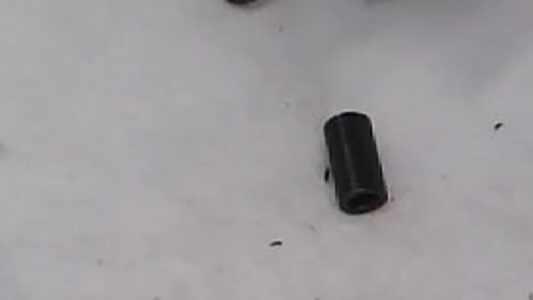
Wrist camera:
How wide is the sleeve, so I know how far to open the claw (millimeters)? 19
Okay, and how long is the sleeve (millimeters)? 36
